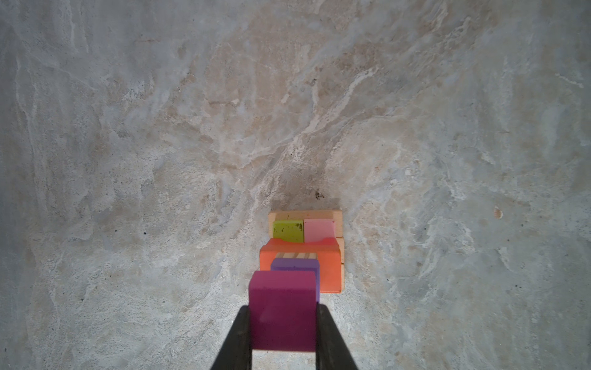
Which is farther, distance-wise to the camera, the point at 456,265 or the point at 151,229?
the point at 151,229

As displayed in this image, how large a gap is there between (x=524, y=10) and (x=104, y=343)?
56.4cm

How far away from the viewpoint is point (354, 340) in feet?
0.742

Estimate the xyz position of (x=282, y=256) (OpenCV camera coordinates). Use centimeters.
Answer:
(-0.2, 3.8, 14.5)

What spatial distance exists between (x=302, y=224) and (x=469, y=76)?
210mm

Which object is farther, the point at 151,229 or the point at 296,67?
the point at 151,229

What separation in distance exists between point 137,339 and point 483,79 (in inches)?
18.29

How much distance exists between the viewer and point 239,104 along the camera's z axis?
0.741 feet

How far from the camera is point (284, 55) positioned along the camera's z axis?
0.218 metres

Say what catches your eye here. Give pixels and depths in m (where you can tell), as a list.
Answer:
- purple cube (295,265)
- magenta cube (281,307): 0.089 m

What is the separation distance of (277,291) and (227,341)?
0.026 metres

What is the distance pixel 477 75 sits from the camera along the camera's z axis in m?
0.199

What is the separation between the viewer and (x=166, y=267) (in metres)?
0.246

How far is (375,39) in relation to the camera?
0.681 ft

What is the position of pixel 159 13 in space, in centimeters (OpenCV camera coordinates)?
(-14.0, -19.3, 23.1)

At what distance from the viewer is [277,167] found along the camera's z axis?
22.5 centimetres

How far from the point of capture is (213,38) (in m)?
0.226
